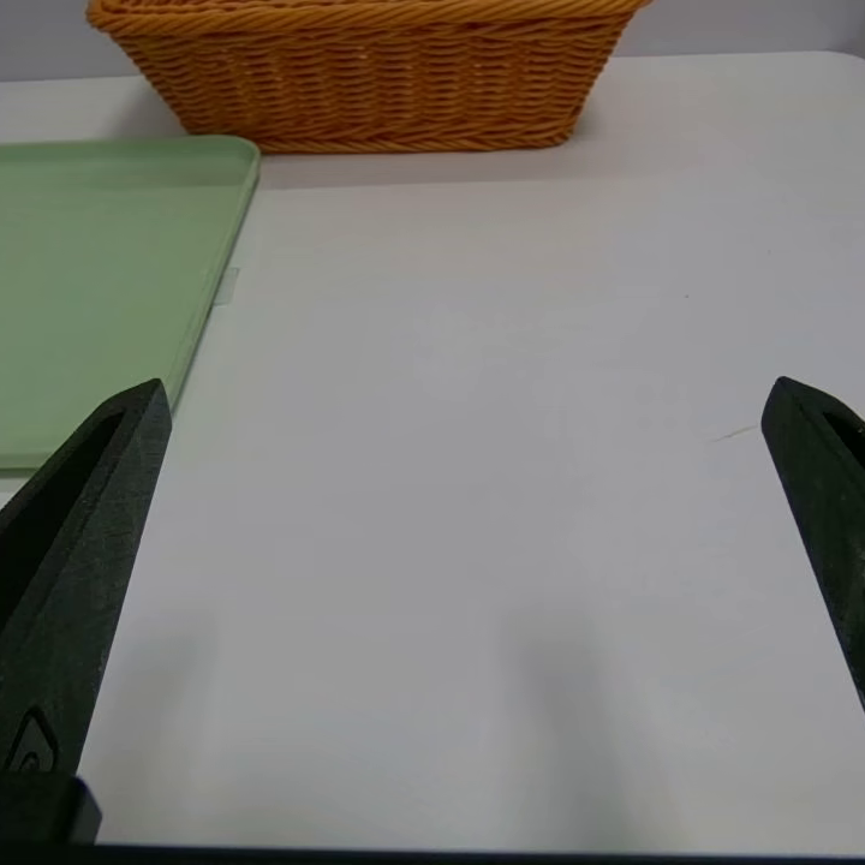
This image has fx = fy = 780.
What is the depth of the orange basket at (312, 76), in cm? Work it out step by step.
True size ≈ 24.4 cm
Opposite edges: (145, 76), (596, 76)
Size in the image = 596 - 145 = 451 px
Depth = focal length · true size / size in the image = 780 · 24.4 / 451 = 42.2 cm
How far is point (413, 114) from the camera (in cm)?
43.7
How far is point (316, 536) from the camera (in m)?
0.243
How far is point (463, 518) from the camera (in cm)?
24.6
